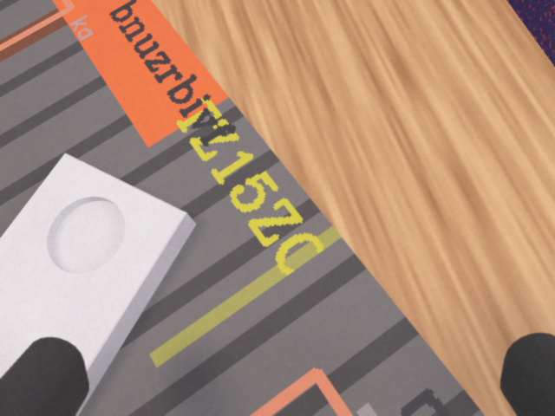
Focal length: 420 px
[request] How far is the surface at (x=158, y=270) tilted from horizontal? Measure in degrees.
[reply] 90°.
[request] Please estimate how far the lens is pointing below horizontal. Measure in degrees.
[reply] 67°.
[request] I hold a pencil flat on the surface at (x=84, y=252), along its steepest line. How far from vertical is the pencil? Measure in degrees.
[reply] 90°.
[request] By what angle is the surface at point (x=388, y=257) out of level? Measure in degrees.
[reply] 0°.
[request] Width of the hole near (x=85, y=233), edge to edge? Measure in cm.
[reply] 3 cm.
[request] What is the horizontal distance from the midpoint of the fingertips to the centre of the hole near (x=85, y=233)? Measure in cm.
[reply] 8 cm.
